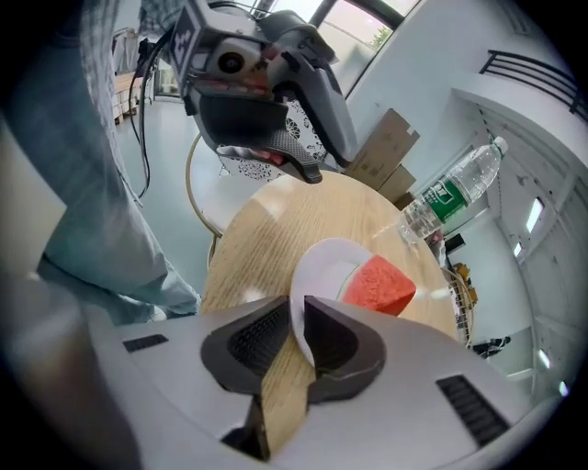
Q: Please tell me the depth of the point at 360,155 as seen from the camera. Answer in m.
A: Somewhere near 1.807 m.
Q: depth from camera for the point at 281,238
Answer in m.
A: 0.140 m from the camera.
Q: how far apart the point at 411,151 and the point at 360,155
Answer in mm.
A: It's about 1062 mm.
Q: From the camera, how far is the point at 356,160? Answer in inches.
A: The depth is 73.6 in.
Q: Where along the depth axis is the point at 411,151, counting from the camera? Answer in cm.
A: Looks like 178.8 cm.
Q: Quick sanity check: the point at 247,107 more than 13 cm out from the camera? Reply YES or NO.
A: NO
